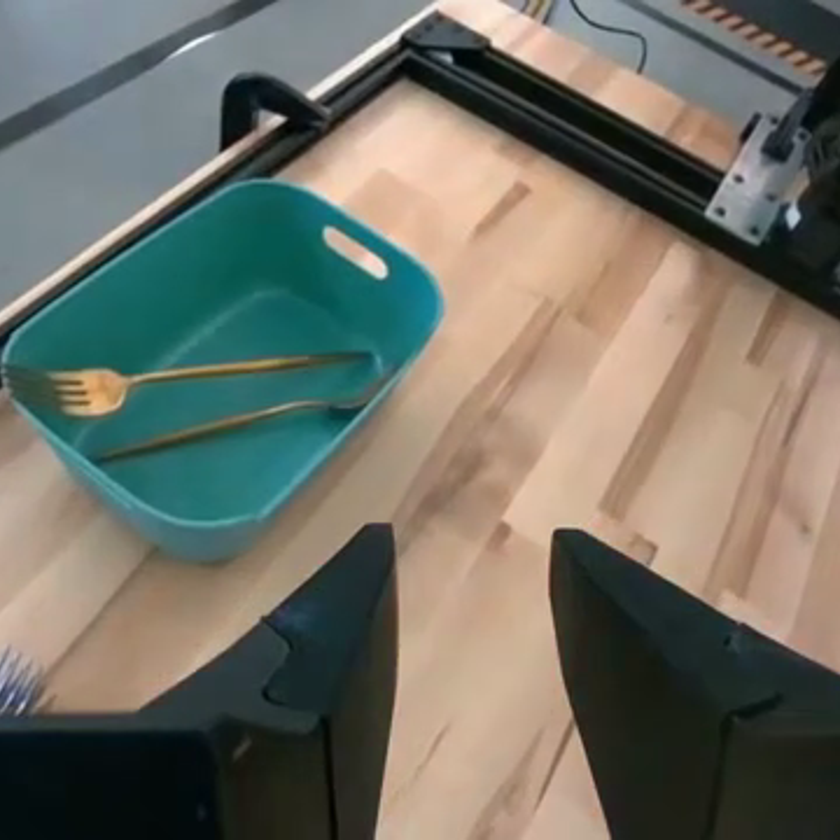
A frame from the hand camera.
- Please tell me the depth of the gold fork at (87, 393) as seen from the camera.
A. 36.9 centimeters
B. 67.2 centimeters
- A. 36.9 centimeters
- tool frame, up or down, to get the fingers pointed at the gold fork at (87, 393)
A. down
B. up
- A. down
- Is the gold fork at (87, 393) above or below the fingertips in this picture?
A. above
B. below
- A. above
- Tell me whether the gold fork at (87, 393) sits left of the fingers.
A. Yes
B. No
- A. Yes
